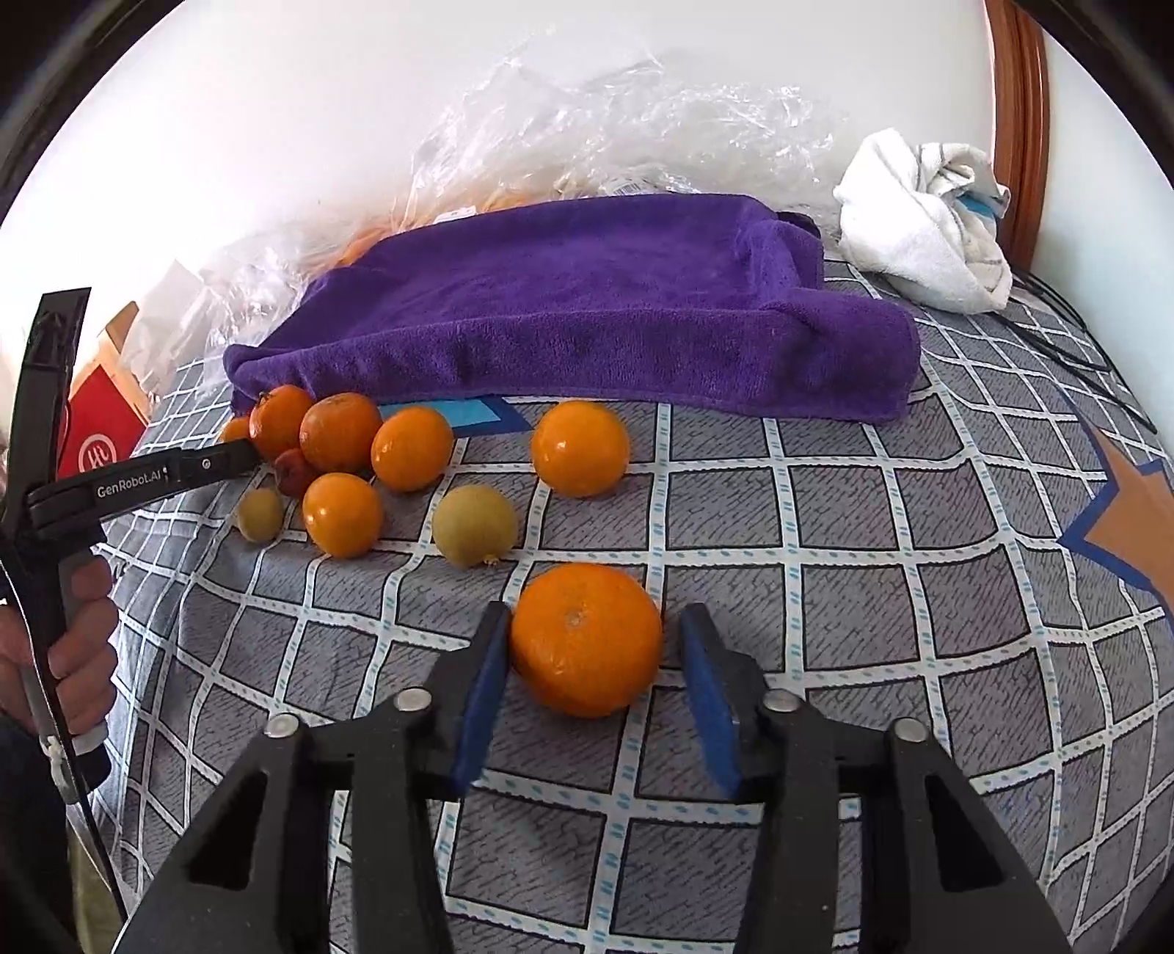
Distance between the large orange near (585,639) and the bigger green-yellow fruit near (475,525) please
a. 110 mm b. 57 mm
b. 57 mm

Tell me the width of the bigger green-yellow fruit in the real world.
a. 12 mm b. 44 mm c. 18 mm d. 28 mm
d. 28 mm

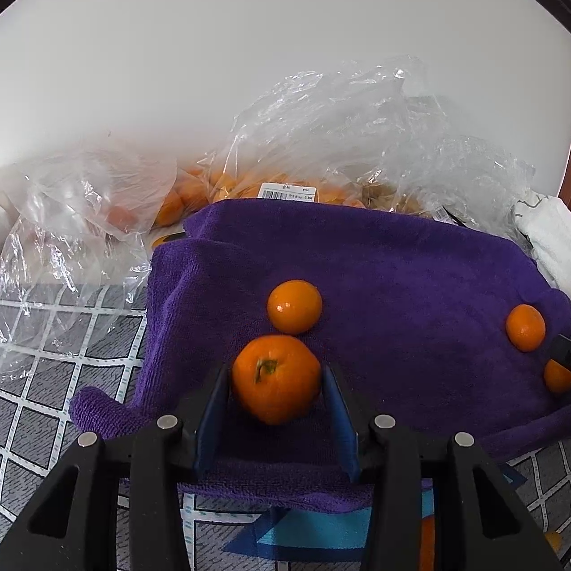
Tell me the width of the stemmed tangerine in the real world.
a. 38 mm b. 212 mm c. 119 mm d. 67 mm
a. 38 mm

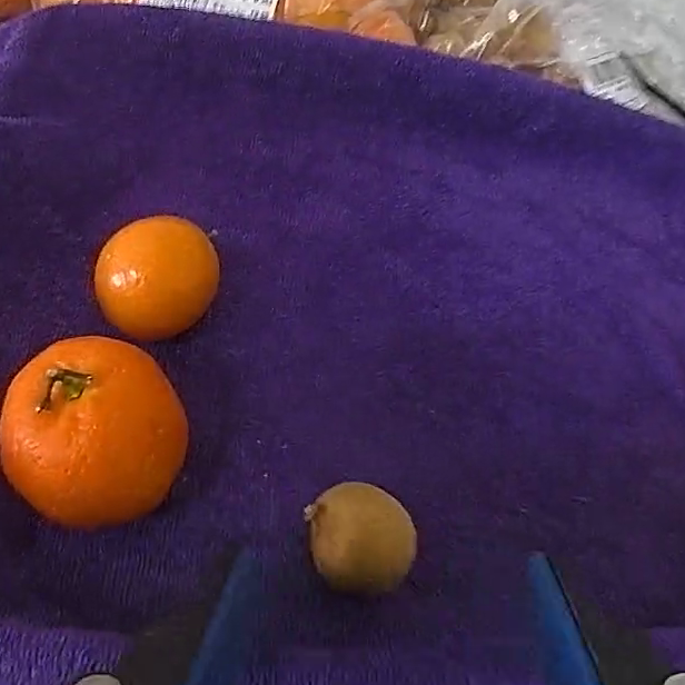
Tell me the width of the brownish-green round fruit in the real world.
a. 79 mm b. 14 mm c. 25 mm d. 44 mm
c. 25 mm

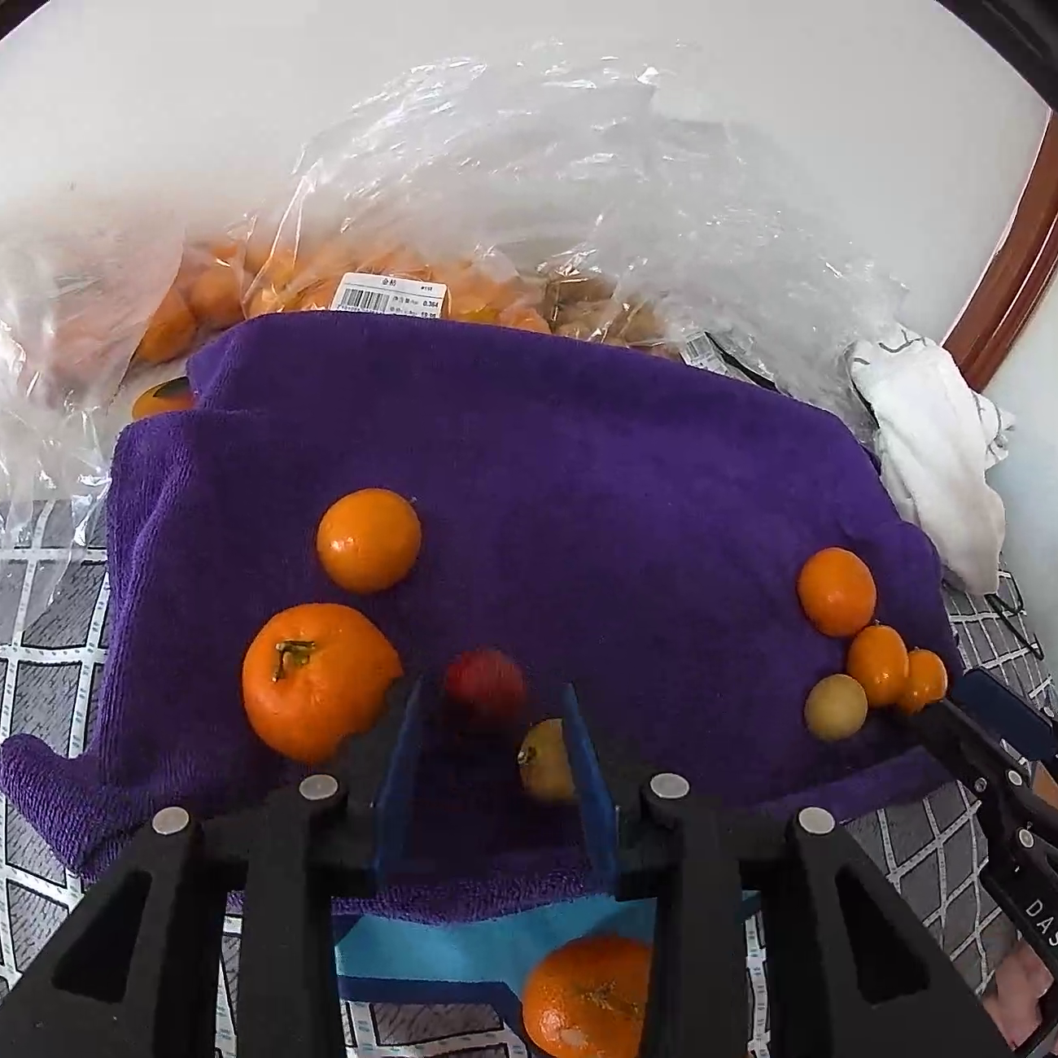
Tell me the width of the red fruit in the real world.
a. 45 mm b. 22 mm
b. 22 mm

